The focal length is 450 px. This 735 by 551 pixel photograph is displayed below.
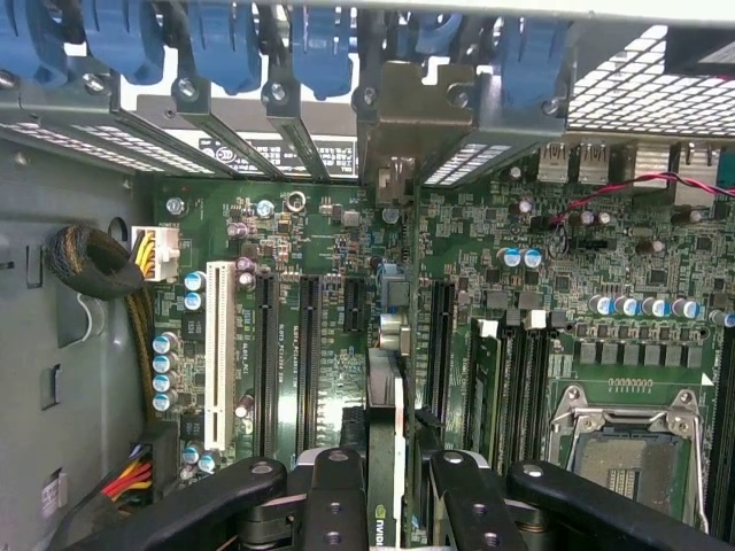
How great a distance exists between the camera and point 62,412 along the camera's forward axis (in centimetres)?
16.2

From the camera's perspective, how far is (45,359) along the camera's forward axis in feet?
0.50

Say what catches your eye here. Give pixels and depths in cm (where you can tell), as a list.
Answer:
- gpu (385, 392)
- blue latches (219, 47): 8.6 cm
- green motherboard (311, 230): 21.1 cm

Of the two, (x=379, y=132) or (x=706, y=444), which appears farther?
(x=706, y=444)

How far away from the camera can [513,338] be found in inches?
8.37

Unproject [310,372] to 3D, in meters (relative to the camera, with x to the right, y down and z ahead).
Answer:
(-0.027, 0.044, 0.216)

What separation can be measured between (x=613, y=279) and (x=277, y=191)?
0.17m

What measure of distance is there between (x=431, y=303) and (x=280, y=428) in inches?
3.69

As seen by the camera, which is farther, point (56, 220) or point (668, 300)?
point (668, 300)

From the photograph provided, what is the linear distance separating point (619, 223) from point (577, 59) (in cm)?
12.9

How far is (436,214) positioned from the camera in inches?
8.33

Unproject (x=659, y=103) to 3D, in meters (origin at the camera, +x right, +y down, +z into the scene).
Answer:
(0.091, -0.055, 0.139)

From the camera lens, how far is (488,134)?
4.16 inches

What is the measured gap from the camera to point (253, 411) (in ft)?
0.71

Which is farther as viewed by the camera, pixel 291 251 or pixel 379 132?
pixel 291 251

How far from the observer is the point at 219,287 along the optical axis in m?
0.20

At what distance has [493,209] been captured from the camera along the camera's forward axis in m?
0.21

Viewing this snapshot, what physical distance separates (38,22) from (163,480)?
0.599 feet
